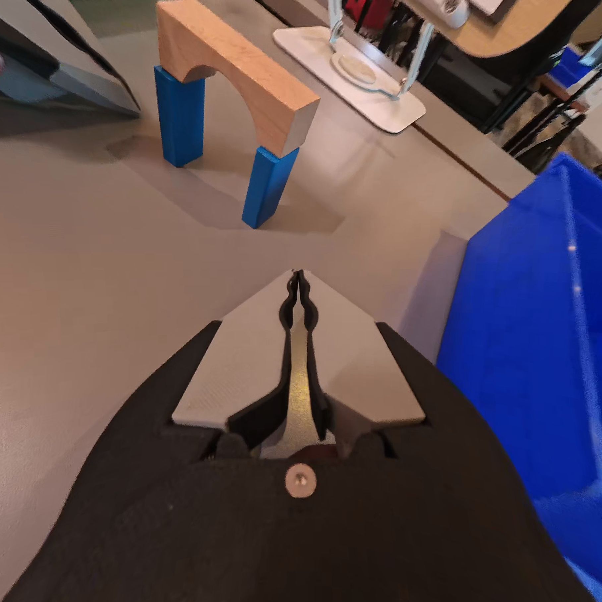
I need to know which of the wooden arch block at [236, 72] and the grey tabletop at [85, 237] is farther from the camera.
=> grey tabletop
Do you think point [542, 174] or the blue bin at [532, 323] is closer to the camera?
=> blue bin at [532, 323]
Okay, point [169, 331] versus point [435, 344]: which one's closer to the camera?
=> point [169, 331]
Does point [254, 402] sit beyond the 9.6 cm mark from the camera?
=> no
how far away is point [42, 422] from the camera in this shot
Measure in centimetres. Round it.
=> 12
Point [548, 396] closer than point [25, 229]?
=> yes
